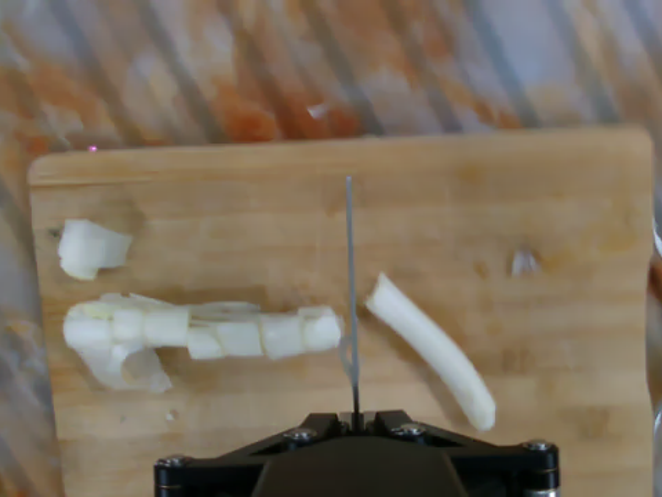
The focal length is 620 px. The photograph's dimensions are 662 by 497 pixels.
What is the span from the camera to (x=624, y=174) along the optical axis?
1.110 ft

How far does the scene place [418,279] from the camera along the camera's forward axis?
0.347 m

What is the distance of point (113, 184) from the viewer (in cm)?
34.7

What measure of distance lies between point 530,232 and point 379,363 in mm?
112

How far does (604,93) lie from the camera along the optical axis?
1.162 ft

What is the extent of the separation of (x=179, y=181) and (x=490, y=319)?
7.44 inches

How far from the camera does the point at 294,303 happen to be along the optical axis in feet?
1.149

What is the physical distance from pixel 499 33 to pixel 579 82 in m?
0.054

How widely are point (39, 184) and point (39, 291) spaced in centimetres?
6.5

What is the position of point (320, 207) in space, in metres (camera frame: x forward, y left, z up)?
(0.346, 0.006, 0.023)

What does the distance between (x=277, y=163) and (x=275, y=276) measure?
0.206 feet

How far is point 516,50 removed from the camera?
35.4cm

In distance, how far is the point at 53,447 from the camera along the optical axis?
37.7 centimetres

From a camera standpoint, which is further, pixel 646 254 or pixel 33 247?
pixel 33 247

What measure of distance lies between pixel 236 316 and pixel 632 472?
0.808 feet

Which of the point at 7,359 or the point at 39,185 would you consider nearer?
the point at 39,185

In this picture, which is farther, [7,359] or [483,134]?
[7,359]

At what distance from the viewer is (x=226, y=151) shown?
1.133 feet

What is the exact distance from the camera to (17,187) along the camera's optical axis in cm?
36.6

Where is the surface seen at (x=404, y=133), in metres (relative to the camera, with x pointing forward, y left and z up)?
(0.359, -0.043, 0.067)

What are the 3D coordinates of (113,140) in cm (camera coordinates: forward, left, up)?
(36.3, 12.3, 6.1)
